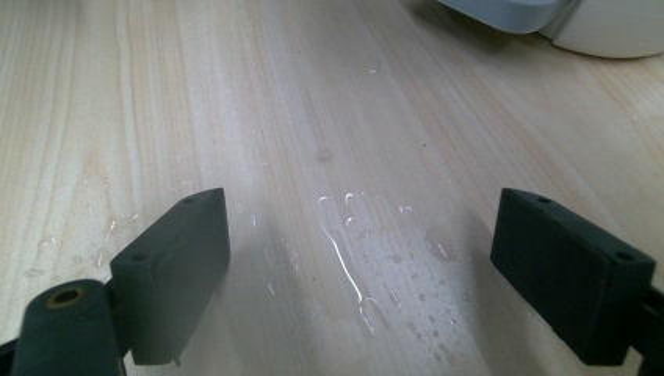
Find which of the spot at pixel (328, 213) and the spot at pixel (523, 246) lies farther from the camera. The spot at pixel (328, 213).
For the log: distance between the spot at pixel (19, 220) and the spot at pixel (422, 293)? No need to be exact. 5 in.
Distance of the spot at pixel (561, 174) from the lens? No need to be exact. 5 in.
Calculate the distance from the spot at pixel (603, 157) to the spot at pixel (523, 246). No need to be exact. 3 in.
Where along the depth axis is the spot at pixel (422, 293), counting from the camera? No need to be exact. 4 in.
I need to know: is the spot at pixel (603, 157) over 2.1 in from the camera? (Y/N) Y.
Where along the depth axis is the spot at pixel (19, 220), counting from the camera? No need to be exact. 4 in.
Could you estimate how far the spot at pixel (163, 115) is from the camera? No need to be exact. 5 in.
